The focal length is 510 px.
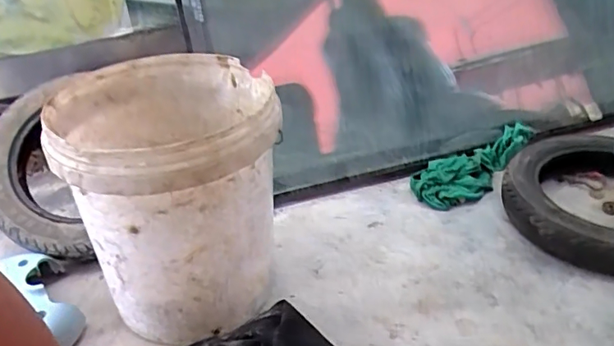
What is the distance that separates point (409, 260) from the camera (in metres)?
0.90

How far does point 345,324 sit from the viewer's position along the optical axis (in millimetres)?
795

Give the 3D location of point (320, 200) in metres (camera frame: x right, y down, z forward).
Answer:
(0.028, 0.057, 1.058)

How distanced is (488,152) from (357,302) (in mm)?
498

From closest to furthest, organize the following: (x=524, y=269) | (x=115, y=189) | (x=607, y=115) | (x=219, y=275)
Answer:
1. (x=115, y=189)
2. (x=219, y=275)
3. (x=524, y=269)
4. (x=607, y=115)

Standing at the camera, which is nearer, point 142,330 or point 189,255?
point 189,255

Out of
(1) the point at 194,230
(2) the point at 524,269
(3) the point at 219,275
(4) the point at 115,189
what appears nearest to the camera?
(4) the point at 115,189

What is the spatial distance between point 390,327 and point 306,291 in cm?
15.5

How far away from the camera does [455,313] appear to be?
2.611ft

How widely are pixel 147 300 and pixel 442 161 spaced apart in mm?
644

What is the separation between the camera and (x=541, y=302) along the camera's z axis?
0.80 meters

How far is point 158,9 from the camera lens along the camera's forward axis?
1.04 meters

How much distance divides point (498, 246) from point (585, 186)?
0.850ft

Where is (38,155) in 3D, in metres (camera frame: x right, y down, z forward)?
(-0.677, -0.043, 1.279)

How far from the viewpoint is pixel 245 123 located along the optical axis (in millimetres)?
612

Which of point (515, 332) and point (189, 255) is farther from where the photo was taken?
point (515, 332)

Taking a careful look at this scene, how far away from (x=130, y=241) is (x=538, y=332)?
23.48 inches

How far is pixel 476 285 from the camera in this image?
838 millimetres

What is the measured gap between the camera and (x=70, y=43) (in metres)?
1.03

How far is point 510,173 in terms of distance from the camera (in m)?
0.96

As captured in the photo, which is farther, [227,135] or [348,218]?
[348,218]

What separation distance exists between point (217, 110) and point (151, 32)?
1.213 ft

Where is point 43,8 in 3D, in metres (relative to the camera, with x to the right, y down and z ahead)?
(-0.518, -0.323, 1.003)
